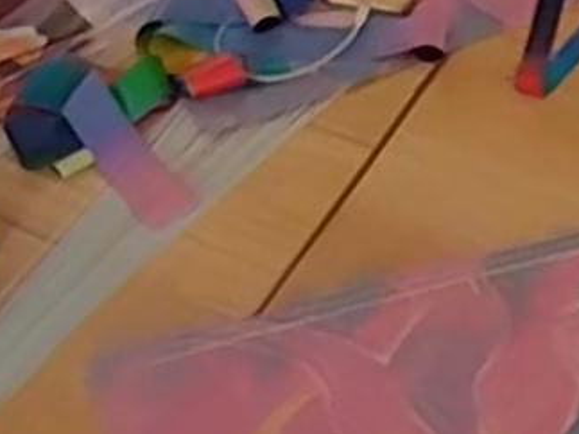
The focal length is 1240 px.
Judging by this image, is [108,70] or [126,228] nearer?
[126,228]

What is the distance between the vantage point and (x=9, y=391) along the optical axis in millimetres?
783

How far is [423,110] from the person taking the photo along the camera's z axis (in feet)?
3.03

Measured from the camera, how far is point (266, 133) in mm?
920

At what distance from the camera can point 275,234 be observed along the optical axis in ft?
2.79

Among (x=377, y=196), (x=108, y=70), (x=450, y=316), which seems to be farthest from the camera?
(x=108, y=70)

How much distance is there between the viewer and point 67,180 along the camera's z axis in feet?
2.94

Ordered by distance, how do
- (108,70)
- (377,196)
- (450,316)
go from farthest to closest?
(108,70) → (377,196) → (450,316)

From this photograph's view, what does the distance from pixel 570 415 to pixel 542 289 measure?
9.6 centimetres

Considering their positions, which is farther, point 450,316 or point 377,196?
point 377,196

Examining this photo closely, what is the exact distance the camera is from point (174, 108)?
0.93 meters

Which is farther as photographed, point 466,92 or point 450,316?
point 466,92

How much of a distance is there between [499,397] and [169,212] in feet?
0.90

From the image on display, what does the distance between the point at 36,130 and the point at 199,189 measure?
0.13 m

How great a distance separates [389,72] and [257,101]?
10.3 centimetres

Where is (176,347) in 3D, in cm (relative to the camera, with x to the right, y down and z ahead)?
(-7.2, 8.3, 79.2)

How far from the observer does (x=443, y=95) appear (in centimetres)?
93.1

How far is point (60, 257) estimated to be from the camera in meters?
0.86

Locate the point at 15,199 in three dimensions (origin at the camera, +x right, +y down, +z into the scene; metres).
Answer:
(-0.195, -0.012, 0.881)

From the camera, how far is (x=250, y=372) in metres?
0.78

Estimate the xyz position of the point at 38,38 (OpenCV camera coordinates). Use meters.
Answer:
(-0.198, -0.140, 0.983)

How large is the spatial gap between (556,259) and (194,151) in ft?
0.89

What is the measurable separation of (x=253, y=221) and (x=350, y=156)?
0.09 metres
